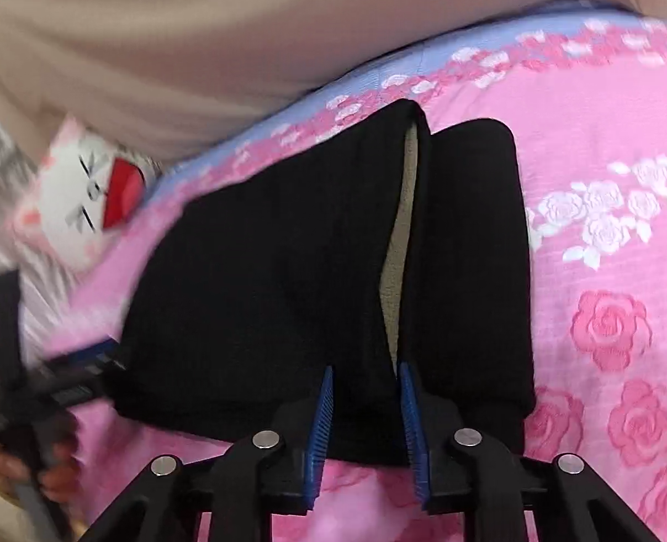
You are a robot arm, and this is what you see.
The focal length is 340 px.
1. Compare the depth of the spot at pixel (636, 452) and the pants seen at (269, 294); which is closer to the camera?
The spot at pixel (636, 452), I think.
2. Is it the spot at pixel (348, 538) or the spot at pixel (98, 181) that's farther from the camera?
The spot at pixel (98, 181) is further away.
3. Along the viewing direction, how far away is the spot at pixel (483, 249)?
The spot at pixel (483, 249) sits about 5.5 inches away.
4. Compute the depth of the spot at pixel (396, 453) in camera coordinates.
It's about 4.6 inches away.
5. The spot at pixel (643, 371) is how far from the camera?
Roughly 3.2 inches from the viewpoint.
6. what depth is the spot at pixel (504, 326) at
4.7 inches from the camera.
